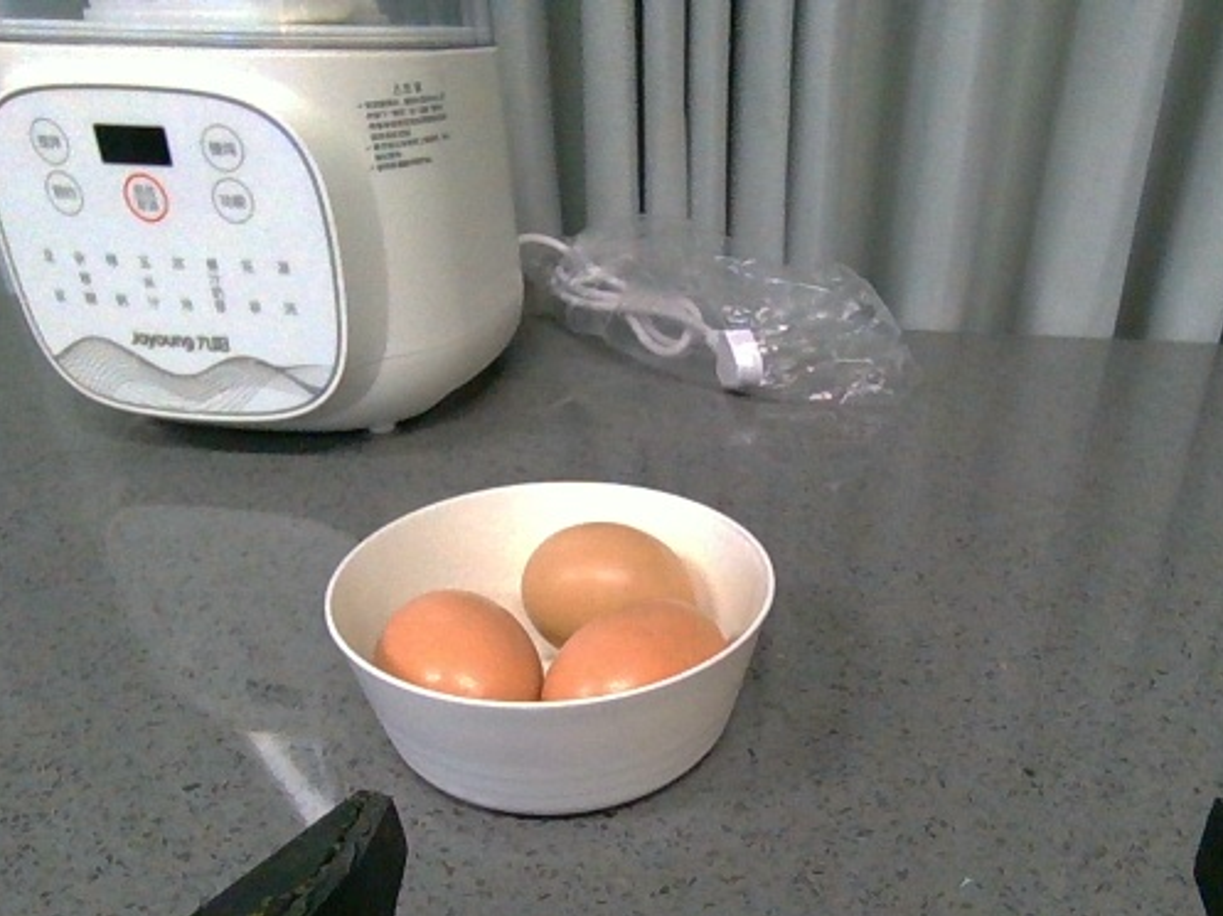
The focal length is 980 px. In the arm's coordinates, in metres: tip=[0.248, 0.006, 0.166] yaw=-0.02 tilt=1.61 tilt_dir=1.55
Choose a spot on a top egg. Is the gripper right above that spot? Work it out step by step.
Top egg: pixel (599, 567)
Going straight down, the gripper lands: below the picture
Error right in the picture ≈ -0.040 m
Error up in the picture ≈ 0.175 m
Picture right, in the arm's axes = (cos(yaw), sin(yaw)) = (cos(-0.02), sin(-0.02)) = (1.000, -0.020)
Picture up, in the arm's axes = (-sin(yaw), cos(yaw)) = (0.020, 1.000)
Move = error right · picture right + error up · picture up = -0.040 · (1.000, -0.020) + 0.175 · (0.020, 1.000) = (-0.037, 0.176) m
Goal = tip + move = (0.248, 0.006) + (-0.037, 0.176) = (0.211, 0.182) m
Distance to move = √((-0.037)² + 0.176²) = 0.180 m
Lined up (within 0.02 m)? 0.180 ≥ 0.02, so no
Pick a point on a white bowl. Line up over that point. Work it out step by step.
White bowl: pixel (594, 752)
Going straight down, the gripper lands: below the picture
Error right in the picture ≈ -0.035 m
Error up in the picture ≈ 0.108 m
Picture right, in the arm's axes = (cos(yaw), sin(yaw)) = (cos(-0.02), sin(-0.02)) = (1.000, -0.020)
Picture up, in the arm's axes = (-sin(yaw), cos(yaw)) = (0.020, 1.000)
Move = error right · picture right + error up · picture up = -0.035 · (1.000, -0.020) + 0.108 · (0.020, 1.000) = (-0.033, 0.109) m
Goal = tip + move = (0.248, 0.006) + (-0.033, 0.109) = (0.215, 0.115) m
Distance to move = √((-0.033)² + 0.109²) = 0.114 m
Lined up before moving (within 0.02 m)? 0.114 ≥ 0.02, so no
